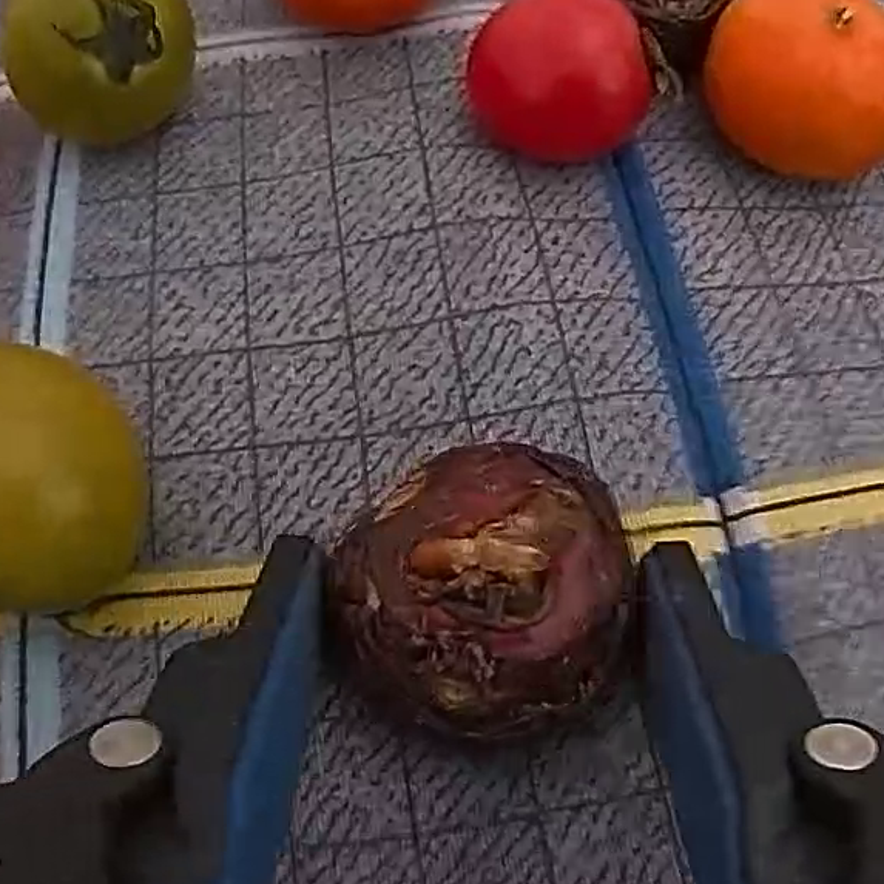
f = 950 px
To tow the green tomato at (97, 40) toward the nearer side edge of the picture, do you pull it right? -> no
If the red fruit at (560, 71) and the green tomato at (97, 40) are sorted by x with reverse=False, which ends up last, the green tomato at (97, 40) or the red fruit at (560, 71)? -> the red fruit
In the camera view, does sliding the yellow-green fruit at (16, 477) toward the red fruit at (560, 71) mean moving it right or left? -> right
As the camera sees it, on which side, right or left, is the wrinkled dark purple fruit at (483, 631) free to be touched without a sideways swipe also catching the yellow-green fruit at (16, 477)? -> right
